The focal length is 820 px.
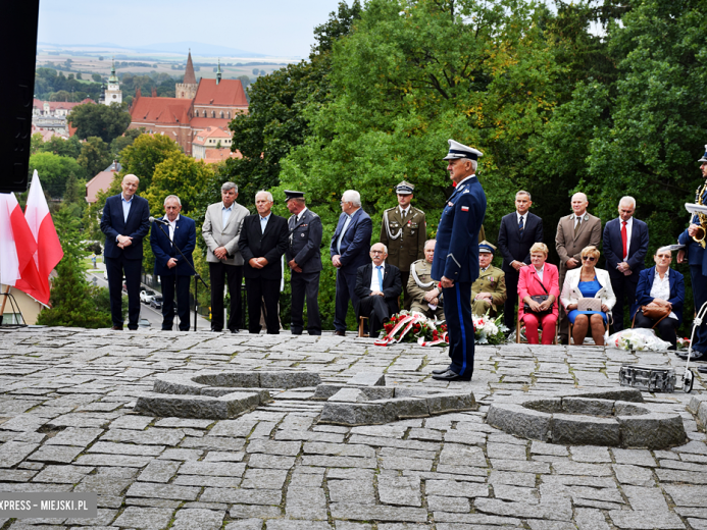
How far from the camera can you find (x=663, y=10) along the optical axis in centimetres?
2356

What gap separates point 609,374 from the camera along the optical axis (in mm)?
8368

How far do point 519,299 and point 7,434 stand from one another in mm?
7656

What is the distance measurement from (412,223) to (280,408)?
6.70 metres

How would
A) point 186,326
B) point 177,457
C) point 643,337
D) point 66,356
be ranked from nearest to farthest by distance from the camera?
point 177,457, point 66,356, point 643,337, point 186,326

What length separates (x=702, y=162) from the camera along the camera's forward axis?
33.1ft

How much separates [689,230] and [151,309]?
73.8 metres

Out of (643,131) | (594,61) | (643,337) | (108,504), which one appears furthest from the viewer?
(594,61)

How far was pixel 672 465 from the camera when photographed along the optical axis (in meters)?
5.09

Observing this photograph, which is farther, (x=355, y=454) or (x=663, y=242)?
(x=663, y=242)

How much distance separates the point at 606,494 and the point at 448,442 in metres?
1.16

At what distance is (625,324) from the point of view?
2369cm

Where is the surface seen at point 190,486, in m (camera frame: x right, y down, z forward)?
(-0.88, 1.19, 4.43)

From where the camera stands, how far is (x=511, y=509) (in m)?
4.22

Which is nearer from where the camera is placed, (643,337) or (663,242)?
(643,337)

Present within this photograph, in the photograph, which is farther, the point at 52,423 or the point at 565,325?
the point at 565,325

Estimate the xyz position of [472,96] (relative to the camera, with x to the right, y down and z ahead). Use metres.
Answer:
(4.04, -5.72, 27.71)

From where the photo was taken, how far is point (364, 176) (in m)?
25.3

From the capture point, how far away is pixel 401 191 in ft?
40.7

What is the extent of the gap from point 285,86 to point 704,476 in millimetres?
33501

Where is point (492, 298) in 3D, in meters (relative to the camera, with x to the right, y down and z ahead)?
(1.97, 0.47, 11.60)

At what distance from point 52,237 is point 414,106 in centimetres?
1750

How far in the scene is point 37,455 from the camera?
4.85 m
